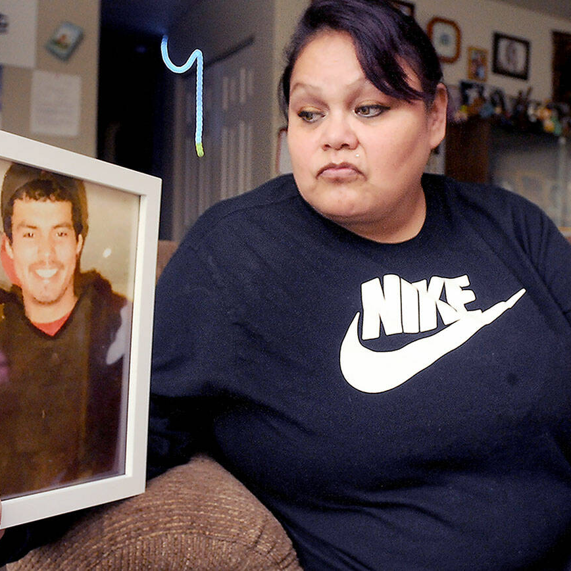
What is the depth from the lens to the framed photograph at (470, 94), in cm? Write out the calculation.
Edges: (459, 90), (485, 90)
Actual size across the line of sight ≈ 15.4 cm
Size in the image = 485 − 459 = 26 px
Focal length ≈ 630 px
Depth = focal length × actual size ÷ size in the image = 630 × 15.4 ÷ 26 = 373.2 cm
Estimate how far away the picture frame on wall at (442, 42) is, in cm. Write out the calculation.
Edges: (433, 17), (455, 62)
Actual size across the line of sight ≈ 30.3 cm
Size in the image = √((455 − 433)² + (62 − 17)²) = 50 px
Depth = focal length × actual size ÷ size in the image = 630 × 30.3 ÷ 50 = 381.8 cm
